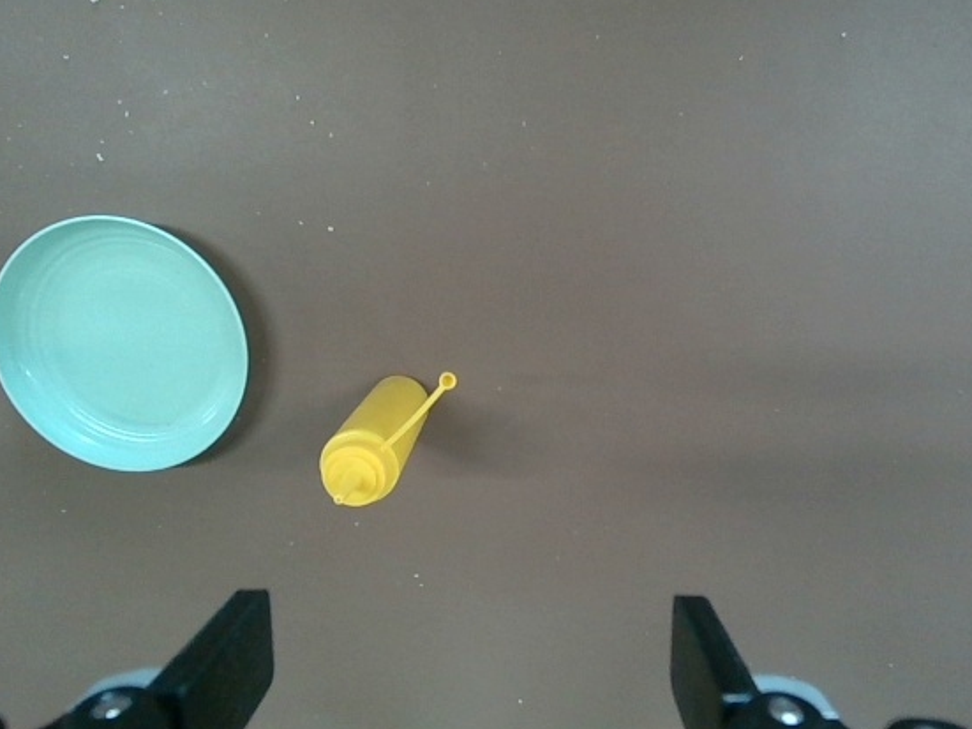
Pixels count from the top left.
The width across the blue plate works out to twenty centimetres.
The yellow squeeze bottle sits forty centimetres from the camera.
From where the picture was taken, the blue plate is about fifty-three centimetres away.
